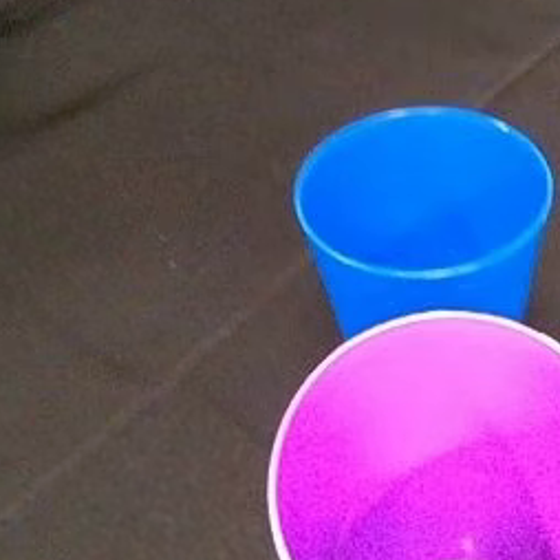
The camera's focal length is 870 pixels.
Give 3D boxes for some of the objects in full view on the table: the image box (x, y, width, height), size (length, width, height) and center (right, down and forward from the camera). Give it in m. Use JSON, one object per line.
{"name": "blue cup", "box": [293, 106, 260, 231], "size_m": [0.067, 0.063, 0.082], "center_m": [0.042, 0.003, 0.243]}

